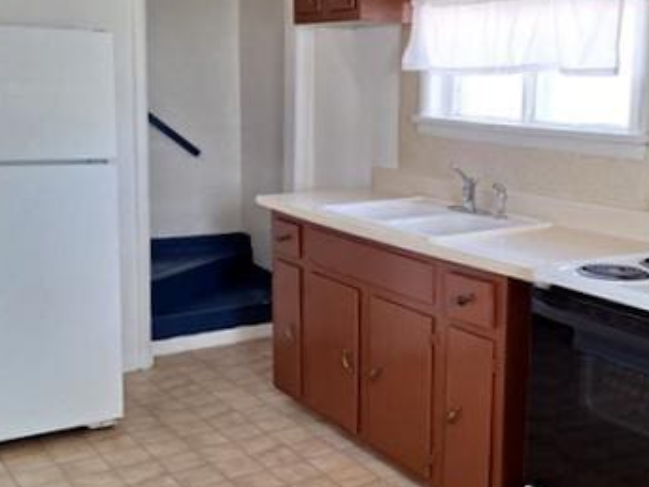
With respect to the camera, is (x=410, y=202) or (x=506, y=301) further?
(x=410, y=202)

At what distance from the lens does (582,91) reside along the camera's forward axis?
2.99 m

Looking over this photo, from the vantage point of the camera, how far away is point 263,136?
205 inches

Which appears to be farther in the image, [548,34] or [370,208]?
[370,208]

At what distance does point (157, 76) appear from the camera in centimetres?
518

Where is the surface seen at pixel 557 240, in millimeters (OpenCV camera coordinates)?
(753, -9, 2742)

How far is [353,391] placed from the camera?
10.7 feet

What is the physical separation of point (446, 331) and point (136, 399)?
175 centimetres

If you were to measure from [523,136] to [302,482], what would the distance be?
148cm

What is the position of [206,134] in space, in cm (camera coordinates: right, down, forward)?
(-70, -66, 536)

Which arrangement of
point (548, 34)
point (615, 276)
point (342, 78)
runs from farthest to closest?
1. point (342, 78)
2. point (548, 34)
3. point (615, 276)

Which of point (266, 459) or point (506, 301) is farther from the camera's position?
point (266, 459)

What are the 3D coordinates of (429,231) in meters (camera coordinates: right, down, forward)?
(0.38, -0.04, 3.14)

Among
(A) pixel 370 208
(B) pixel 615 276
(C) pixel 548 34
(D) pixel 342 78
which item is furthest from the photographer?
(D) pixel 342 78

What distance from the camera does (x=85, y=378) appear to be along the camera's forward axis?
3452 mm

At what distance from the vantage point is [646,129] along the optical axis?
267cm

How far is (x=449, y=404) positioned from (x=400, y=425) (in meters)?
0.31

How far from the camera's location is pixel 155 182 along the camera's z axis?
5242mm

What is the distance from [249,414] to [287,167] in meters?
1.43

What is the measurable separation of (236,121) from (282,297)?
1991 millimetres

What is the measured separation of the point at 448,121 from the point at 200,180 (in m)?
2.20

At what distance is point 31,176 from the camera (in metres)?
3.24

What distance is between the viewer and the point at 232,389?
401cm
